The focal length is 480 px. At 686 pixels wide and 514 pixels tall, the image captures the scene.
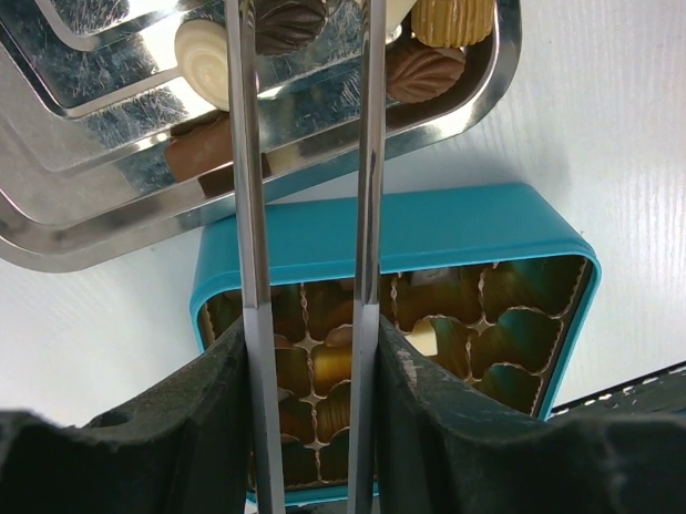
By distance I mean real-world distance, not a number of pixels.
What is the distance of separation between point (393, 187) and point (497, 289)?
0.073 m

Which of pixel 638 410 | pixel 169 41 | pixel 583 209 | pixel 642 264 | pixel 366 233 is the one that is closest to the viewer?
pixel 366 233

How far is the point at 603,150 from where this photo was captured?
9.77 inches

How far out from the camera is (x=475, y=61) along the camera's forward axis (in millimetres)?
204

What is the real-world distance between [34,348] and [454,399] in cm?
27.7

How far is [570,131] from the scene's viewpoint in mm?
239

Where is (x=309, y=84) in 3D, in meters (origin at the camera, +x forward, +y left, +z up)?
(0.206, 0.015, 0.074)

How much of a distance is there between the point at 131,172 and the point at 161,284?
0.223 feet

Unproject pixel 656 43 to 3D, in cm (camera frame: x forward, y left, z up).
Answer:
(22.0, -14.0, 9.5)

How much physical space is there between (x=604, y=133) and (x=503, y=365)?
0.431 ft

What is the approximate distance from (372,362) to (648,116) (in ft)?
0.702

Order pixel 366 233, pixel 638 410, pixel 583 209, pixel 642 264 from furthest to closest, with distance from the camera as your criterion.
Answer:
1. pixel 638 410
2. pixel 642 264
3. pixel 583 209
4. pixel 366 233

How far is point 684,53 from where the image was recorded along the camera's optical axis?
224mm

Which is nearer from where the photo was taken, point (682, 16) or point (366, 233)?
point (366, 233)

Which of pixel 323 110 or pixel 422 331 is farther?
pixel 422 331

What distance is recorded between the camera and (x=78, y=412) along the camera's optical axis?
12.15 inches

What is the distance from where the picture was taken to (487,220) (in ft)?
0.723

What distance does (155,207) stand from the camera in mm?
225

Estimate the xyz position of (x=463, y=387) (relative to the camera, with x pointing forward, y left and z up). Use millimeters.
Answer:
(89, -22, -24)

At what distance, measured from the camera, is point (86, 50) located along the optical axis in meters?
0.185

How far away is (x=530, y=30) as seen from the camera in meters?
0.208

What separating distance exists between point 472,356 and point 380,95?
18.3 centimetres

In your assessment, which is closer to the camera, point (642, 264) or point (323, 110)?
point (323, 110)
